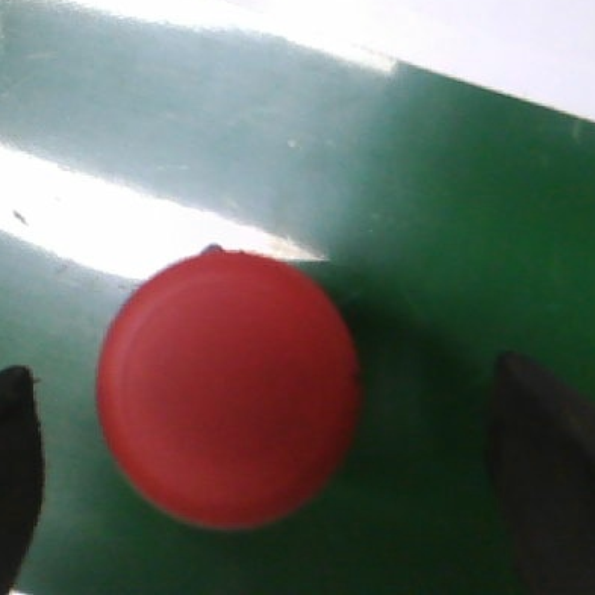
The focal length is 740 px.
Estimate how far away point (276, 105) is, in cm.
18.5
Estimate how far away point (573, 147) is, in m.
0.181
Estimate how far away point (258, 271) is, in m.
0.125
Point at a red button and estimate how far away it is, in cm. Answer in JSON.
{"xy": [227, 391], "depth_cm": 11.8}
